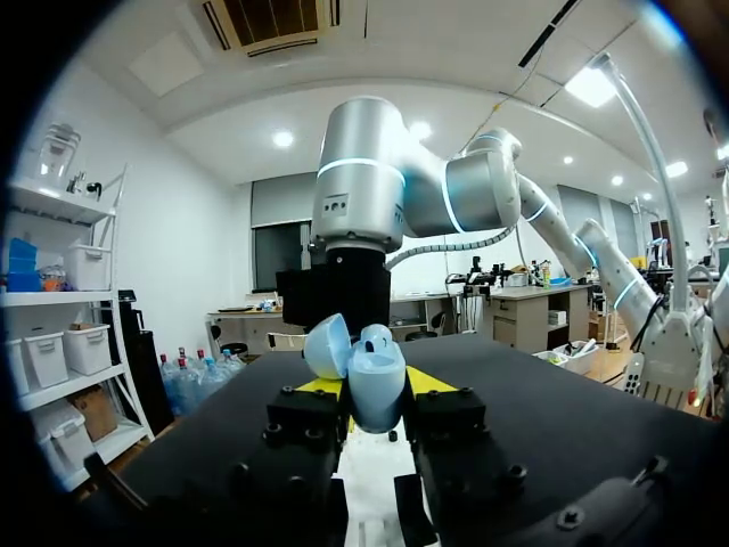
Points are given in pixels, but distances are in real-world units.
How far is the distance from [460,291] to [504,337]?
739 millimetres

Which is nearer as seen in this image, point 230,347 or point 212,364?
point 212,364

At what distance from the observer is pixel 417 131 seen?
2.136 metres

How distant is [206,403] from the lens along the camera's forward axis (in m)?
0.307

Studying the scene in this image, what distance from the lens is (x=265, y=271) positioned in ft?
9.663

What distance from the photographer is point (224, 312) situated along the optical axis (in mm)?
2138

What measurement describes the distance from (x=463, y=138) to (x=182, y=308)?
3409 millimetres

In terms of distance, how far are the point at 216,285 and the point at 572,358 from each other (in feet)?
11.435

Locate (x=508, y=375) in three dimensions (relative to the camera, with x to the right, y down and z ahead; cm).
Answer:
(24.7, 18.1, 37.1)

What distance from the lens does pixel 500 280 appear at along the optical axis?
6.441ft

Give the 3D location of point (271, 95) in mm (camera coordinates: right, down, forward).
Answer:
(-819, -1442, 1347)

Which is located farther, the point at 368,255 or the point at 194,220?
the point at 194,220

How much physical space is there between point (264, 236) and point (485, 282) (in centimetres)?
273.7

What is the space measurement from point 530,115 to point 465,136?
0.800 metres

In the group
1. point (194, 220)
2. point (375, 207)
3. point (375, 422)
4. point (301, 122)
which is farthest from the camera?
point (194, 220)

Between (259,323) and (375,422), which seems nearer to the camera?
(375,422)

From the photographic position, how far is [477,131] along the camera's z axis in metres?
2.053

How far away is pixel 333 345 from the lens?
100mm

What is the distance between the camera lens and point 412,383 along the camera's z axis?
3.80 inches

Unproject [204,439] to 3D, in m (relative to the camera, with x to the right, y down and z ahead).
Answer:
(-0.232, 0.218, 0.205)

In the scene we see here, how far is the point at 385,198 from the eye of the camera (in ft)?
0.701

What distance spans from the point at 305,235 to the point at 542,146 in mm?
3262

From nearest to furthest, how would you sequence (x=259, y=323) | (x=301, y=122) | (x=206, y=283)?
(x=301, y=122), (x=206, y=283), (x=259, y=323)
